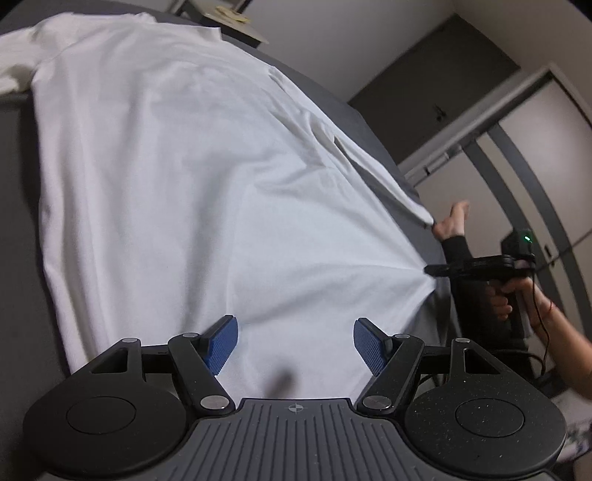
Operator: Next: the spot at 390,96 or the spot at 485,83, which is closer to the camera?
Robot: the spot at 485,83
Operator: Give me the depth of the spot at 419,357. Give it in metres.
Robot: 0.08 m
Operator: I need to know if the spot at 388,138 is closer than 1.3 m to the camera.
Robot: no
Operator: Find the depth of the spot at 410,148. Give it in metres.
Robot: 2.22 m
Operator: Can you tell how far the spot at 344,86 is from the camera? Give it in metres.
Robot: 2.24 m
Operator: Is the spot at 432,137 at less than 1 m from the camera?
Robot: no
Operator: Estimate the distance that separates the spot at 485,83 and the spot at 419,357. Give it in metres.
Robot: 2.78 m
